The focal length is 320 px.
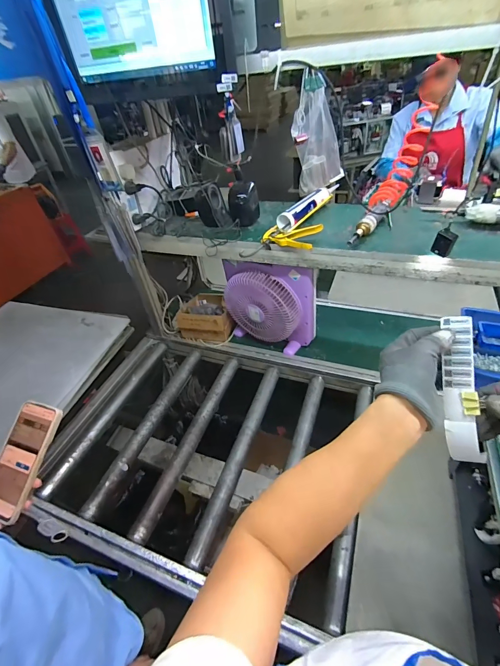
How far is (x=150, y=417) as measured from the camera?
95.6cm

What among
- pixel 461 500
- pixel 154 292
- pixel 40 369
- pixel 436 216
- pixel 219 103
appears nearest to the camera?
pixel 461 500

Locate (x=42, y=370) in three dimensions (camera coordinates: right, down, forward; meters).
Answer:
(-0.635, 0.114, 0.976)

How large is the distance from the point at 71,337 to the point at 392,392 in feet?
3.509

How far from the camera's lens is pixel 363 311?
3.881 feet

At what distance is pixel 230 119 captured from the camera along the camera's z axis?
127.5 cm

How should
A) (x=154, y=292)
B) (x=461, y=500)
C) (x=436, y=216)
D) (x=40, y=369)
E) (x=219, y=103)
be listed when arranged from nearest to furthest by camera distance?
(x=461, y=500) < (x=436, y=216) < (x=40, y=369) < (x=154, y=292) < (x=219, y=103)

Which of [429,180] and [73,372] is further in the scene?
[429,180]

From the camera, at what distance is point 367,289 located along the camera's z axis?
134.6cm

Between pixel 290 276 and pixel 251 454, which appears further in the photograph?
pixel 251 454

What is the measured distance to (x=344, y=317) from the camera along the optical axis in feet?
3.994

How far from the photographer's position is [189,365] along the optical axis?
1.118 m

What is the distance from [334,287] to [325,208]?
18.92 inches

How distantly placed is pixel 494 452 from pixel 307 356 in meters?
0.590

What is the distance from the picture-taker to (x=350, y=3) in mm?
463

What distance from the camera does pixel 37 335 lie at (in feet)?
3.524

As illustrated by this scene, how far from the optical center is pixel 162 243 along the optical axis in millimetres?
953

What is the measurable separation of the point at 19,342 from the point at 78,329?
0.579 ft

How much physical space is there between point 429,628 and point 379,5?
3.294 ft

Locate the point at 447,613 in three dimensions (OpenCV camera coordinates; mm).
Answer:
(354, 503, 572)

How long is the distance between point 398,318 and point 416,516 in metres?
0.664

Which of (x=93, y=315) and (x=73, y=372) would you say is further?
(x=93, y=315)

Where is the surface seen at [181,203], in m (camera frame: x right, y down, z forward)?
(-0.212, -0.402, 0.986)
